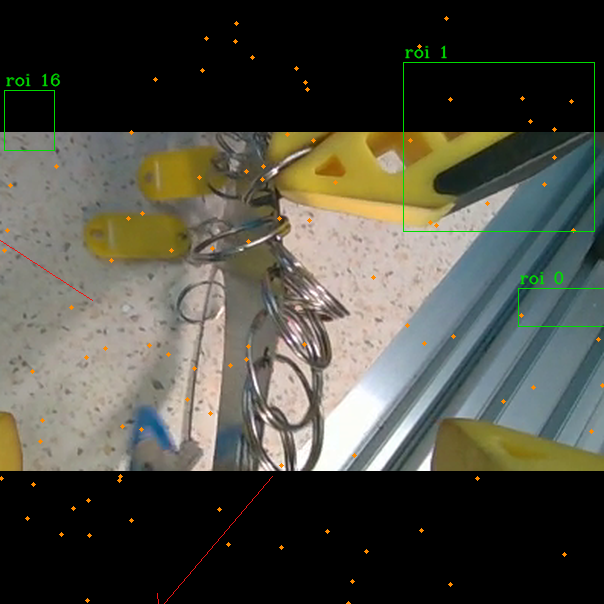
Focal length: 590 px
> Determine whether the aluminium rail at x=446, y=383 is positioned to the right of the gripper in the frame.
Yes.
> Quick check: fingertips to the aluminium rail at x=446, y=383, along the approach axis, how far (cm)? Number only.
16.1
